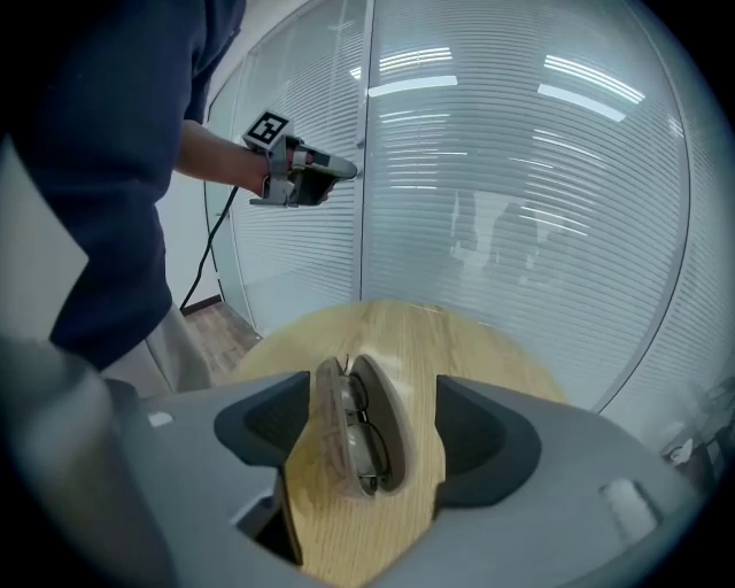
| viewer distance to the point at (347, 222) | 58.4 centimetres |
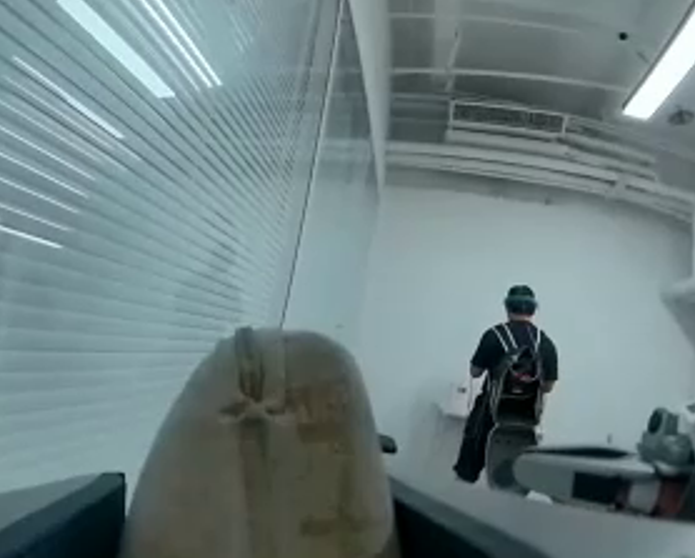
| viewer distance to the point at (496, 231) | 334.2 centimetres |
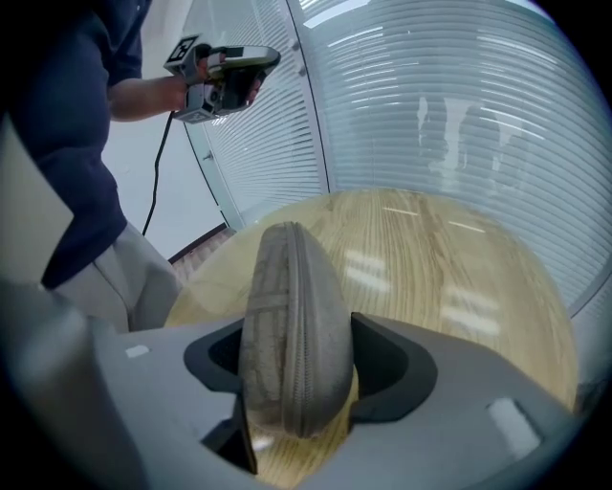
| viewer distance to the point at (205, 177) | 168.1 centimetres |
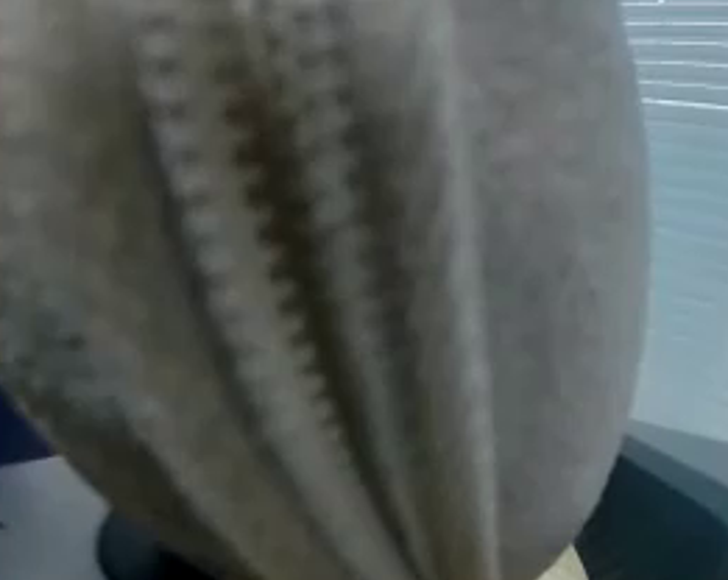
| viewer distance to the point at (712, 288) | 109.9 centimetres |
